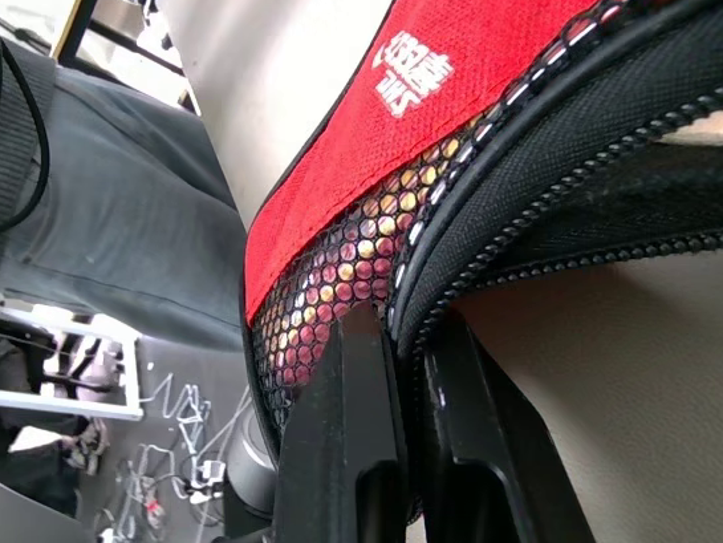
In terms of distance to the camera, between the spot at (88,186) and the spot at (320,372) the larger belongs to the spot at (88,186).
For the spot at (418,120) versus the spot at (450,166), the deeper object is the spot at (418,120).
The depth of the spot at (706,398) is 3.5 inches.
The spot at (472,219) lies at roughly 2.7 inches from the camera.
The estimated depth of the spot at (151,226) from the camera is 22.7 inches.
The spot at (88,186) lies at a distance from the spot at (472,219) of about 21.8 inches.
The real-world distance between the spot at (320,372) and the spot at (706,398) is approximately 2.6 inches.
